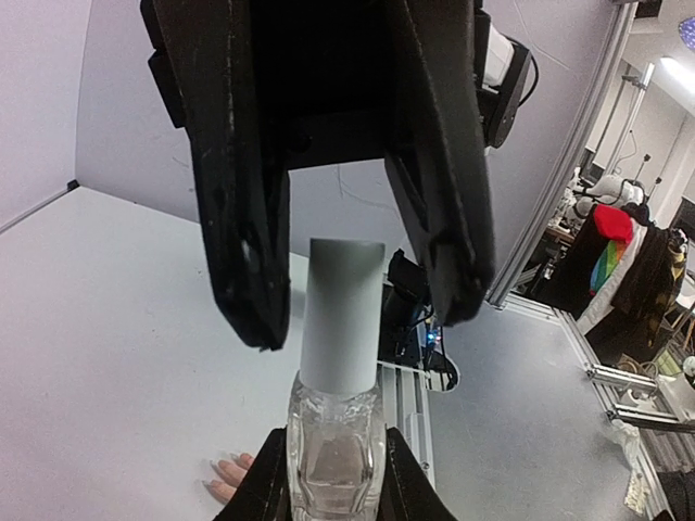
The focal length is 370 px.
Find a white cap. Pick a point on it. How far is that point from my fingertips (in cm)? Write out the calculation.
Where the fingertips would meet: at (339, 440), depth ≈ 9.4 cm
White cap: at (345, 279), depth ≈ 6.9 cm
Ahead = object depth - fingertip depth = 6.9 - 9.4 = -2.5 cm
Right of the fingertips ≈ 0.1 cm
Down from the fingertips ≈ -4.7 cm
Total distance = √(ahead² + right² + down²) = √((-2.5)² + 0.1² + (-4.7)²) = 5.3 cm
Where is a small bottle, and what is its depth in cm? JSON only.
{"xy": [337, 426], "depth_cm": 7.0}
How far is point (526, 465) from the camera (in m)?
0.42
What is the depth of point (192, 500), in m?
0.29
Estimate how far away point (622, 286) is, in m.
1.08
